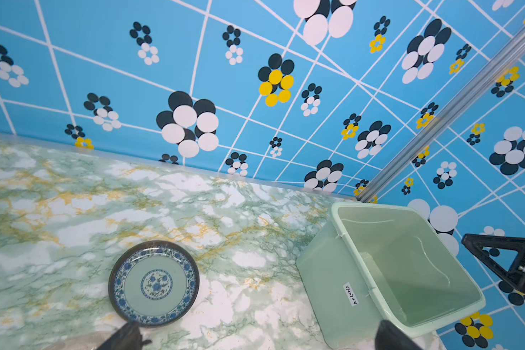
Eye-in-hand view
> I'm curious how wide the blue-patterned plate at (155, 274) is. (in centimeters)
Just about 15.1 cm.
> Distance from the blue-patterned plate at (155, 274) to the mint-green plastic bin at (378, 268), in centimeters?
About 64.1 cm apart.
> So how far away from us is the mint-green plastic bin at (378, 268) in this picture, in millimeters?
Somewhere near 741 mm.
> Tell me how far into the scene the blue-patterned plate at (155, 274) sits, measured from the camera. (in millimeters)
That's 449 mm.
